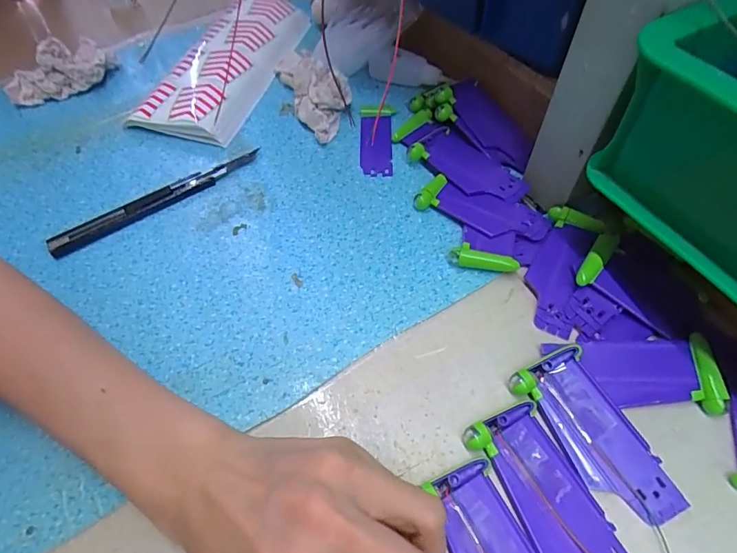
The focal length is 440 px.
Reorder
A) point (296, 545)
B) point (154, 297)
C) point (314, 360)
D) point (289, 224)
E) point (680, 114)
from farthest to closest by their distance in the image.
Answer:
point (289, 224) → point (154, 297) → point (314, 360) → point (680, 114) → point (296, 545)

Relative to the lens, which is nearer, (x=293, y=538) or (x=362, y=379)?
(x=293, y=538)

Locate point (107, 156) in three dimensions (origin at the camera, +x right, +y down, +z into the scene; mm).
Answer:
(-217, -99, 363)

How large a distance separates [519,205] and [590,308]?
0.088 meters

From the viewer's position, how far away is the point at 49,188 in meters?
0.345

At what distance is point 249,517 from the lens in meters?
0.169

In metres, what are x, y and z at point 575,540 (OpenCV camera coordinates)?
(0.097, 0.124, 0.205)

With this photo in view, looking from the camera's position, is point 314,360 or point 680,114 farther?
point 314,360

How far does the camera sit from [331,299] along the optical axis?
0.932ft

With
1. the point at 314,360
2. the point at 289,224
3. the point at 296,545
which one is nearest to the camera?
the point at 296,545

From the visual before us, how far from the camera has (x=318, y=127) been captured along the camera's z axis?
14.24 inches

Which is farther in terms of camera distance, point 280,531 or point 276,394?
point 276,394

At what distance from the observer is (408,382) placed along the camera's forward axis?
0.253 m

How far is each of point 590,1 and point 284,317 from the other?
0.243 m

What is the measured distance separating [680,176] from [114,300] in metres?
0.345

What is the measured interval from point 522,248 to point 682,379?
11.5cm

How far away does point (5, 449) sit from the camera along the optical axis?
0.235m

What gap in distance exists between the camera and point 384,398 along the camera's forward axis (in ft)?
0.816

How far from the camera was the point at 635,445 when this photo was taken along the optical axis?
222mm

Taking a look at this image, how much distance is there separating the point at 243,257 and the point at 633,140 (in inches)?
9.54

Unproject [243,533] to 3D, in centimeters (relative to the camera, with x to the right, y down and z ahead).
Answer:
(-4.7, 9.7, 16.5)

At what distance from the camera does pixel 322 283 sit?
0.292m

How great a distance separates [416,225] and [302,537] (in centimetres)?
21.4
